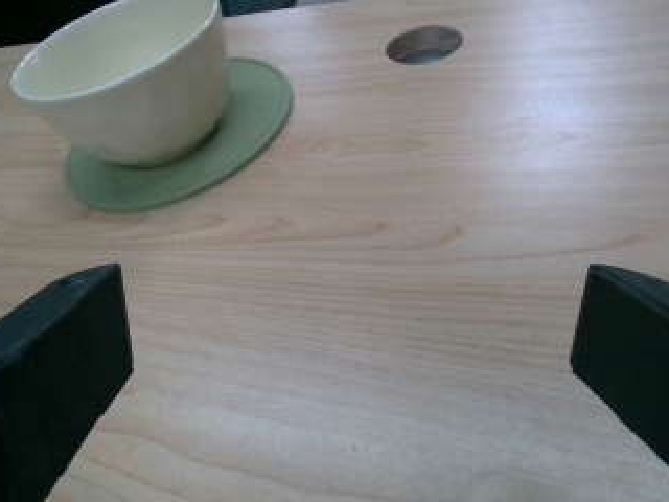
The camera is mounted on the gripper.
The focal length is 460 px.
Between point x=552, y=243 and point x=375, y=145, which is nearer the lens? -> point x=552, y=243
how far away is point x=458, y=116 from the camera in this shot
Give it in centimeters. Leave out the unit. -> 24.6
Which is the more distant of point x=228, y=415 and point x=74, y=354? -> point x=228, y=415
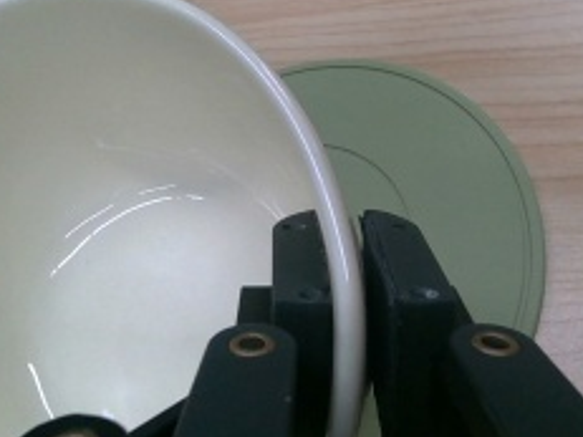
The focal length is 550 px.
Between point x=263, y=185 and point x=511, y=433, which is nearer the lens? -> point x=511, y=433
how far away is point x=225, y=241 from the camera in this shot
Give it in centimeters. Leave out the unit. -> 17.4
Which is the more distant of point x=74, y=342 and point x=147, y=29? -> point x=74, y=342
